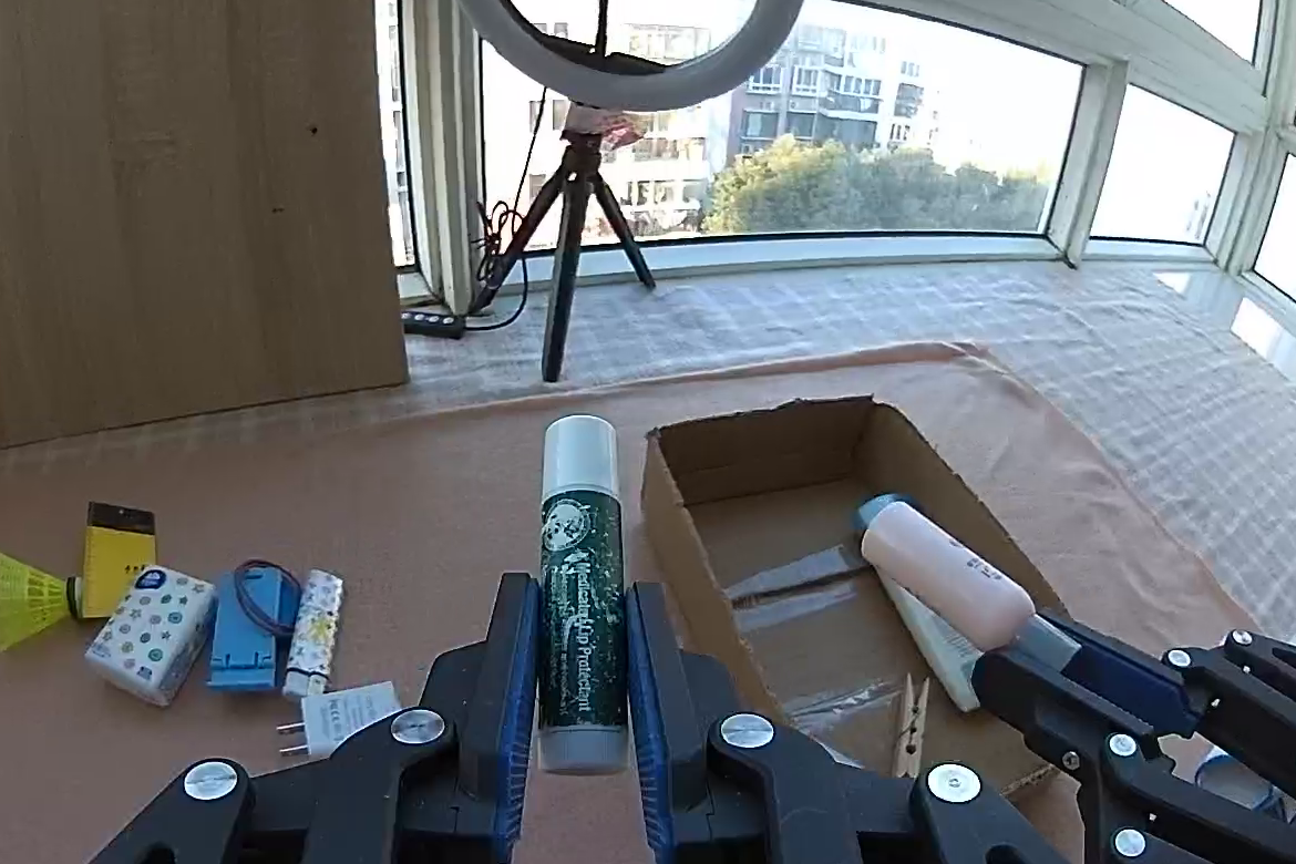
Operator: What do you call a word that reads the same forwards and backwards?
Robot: A palindrome
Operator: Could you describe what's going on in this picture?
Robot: Black gripper jaws are holding a green tube with a white cap, while another gripper on the right reaches a pink bottle at a cardboard box. Small everyday items lie on a cloth to the left. Behind them, a ring light on a tripod stands in front of large windows.
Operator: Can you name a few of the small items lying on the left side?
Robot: Shuttlecock, tissue pack, plug adapter
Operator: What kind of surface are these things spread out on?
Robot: They are on a pinkish-orange cloth near some windows.
